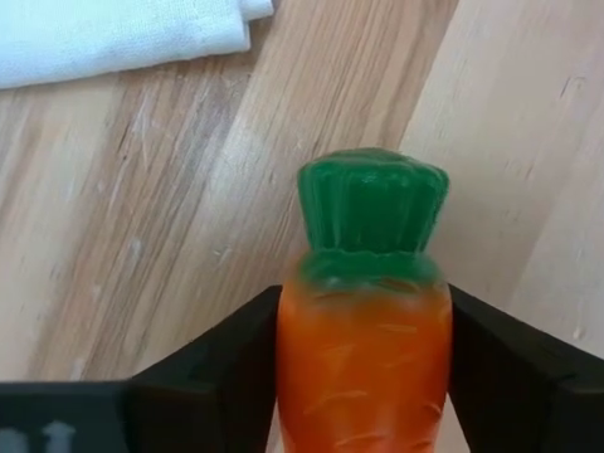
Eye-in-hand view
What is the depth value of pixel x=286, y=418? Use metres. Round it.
0.09
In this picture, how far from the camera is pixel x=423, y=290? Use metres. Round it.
0.08
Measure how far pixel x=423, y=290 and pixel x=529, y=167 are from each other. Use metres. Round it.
0.06
